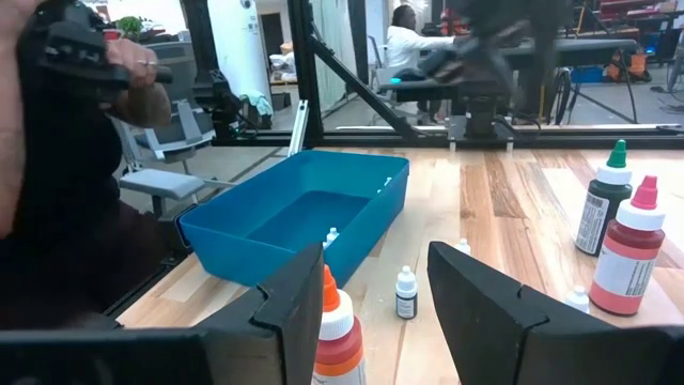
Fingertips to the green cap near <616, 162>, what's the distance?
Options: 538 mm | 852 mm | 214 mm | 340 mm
340 mm
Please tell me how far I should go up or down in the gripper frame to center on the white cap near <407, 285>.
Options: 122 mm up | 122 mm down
122 mm down
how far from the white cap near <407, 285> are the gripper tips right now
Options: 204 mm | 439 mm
204 mm
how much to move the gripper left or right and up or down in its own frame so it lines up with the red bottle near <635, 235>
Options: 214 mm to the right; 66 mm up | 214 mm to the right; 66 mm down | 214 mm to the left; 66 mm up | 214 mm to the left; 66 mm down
214 mm to the right; 66 mm down
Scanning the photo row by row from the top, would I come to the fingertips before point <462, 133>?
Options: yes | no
no
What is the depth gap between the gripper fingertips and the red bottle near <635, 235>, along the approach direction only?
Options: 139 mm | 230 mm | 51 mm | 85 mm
139 mm
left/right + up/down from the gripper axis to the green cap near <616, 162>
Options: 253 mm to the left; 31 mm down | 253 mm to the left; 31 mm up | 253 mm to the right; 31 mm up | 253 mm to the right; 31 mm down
253 mm to the right; 31 mm down
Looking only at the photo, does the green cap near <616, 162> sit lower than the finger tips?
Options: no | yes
no
